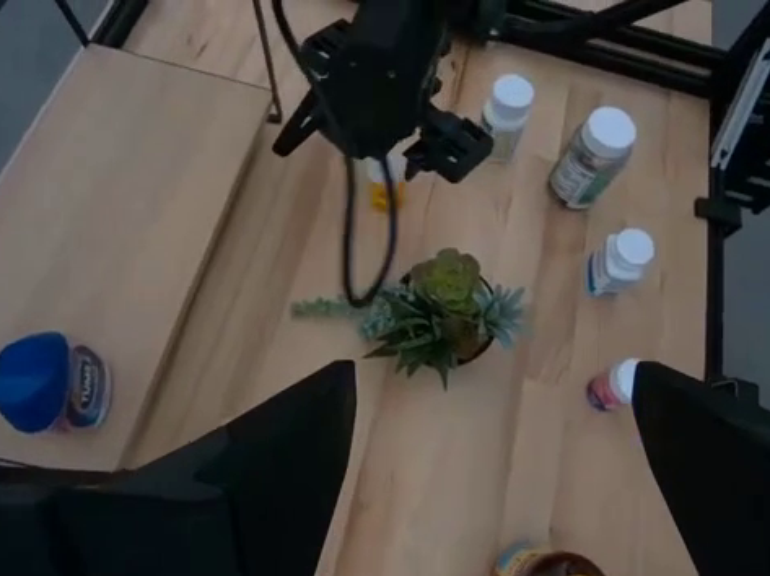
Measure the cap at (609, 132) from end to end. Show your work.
Physical size ≈ 5.0 cm
Endpoints: (586, 121), (631, 144)
Apparent size = √((631 − 586)² + (144 − 121)²) = 51 px
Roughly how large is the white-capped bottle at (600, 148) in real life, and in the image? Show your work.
Physical size ≈ 11.8 cm
Endpoints: (563, 204), (625, 112)
Apparent size = √((625 − 563)² + (204 − 112)²) = 111 px
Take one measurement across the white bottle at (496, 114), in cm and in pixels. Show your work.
Physical size ≈ 4.7 cm
Endpoints: (482, 110), (524, 124)
Apparent size = √((524 − 482)² + (124 − 110)²) = 44 px
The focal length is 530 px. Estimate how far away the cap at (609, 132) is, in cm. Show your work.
Depth = focal length × physical size ÷ apparent size = 530 × 5.0 ÷ 51 = 52.0 cm
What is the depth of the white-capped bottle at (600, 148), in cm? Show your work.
Depth = focal length × physical size ÷ apparent size = 530 × 11.8 ÷ 111 = 56.3 cm
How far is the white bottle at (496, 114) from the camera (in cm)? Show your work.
Depth = focal length × physical size ÷ apparent size = 530 × 4.7 ÷ 44 = 56.6 cm
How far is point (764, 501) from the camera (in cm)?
6.9
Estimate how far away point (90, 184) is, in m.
0.492
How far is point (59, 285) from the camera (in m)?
0.455
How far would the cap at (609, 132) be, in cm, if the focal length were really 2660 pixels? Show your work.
Depth = focal length × physical size ÷ apparent size = 2660 × 5.0 ÷ 51 = 260.8 cm
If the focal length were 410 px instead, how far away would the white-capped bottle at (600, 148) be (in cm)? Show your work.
Depth = focal length × physical size ÷ apparent size = 410 × 11.8 ÷ 111 = 43.6 cm
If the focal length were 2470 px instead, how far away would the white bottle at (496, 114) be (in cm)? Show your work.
Depth = focal length × physical size ÷ apparent size = 2470 × 4.7 ÷ 44 = 263.8 cm
